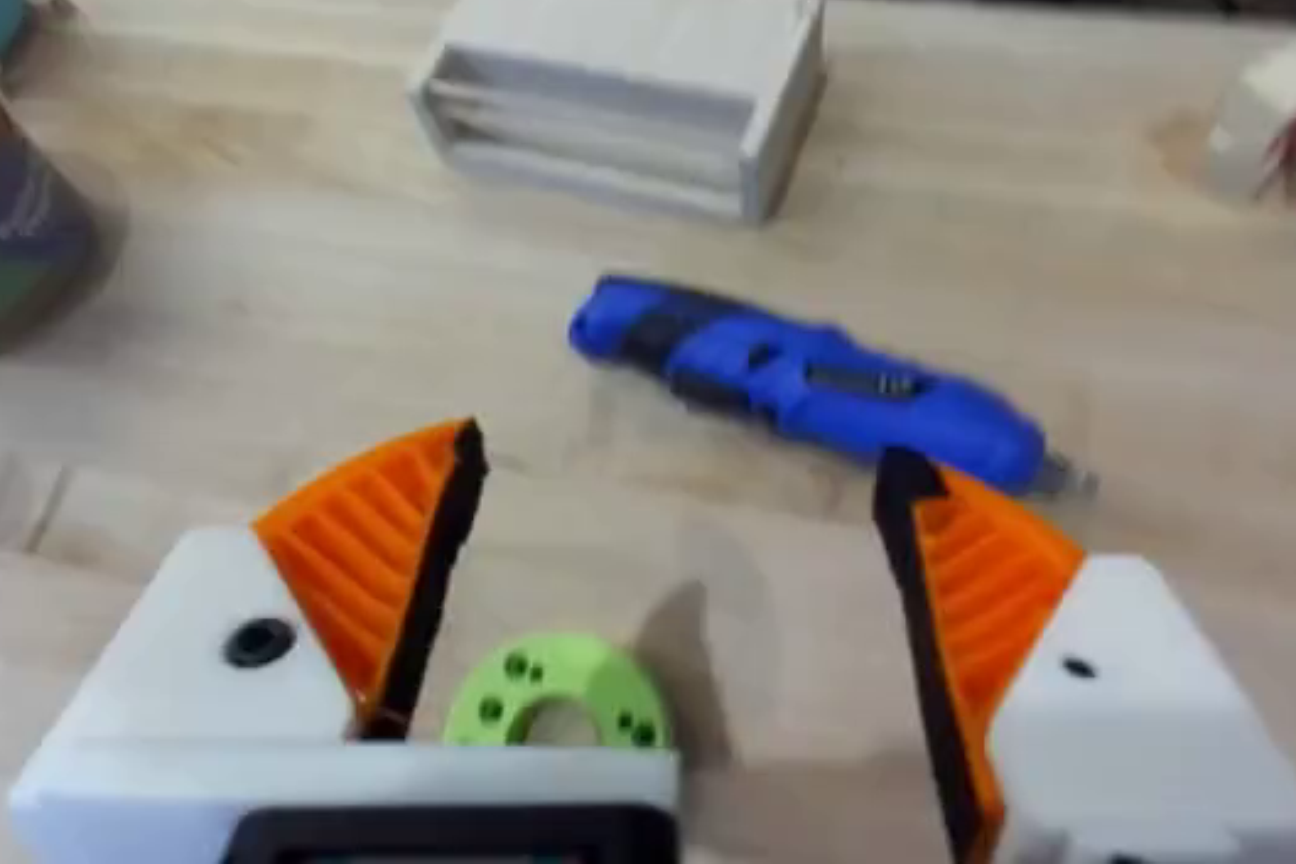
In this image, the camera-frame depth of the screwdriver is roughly 35.9 cm.
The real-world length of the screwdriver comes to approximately 22.0 cm.
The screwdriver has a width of 4.8 cm.
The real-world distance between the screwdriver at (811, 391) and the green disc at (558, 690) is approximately 15.3 cm.
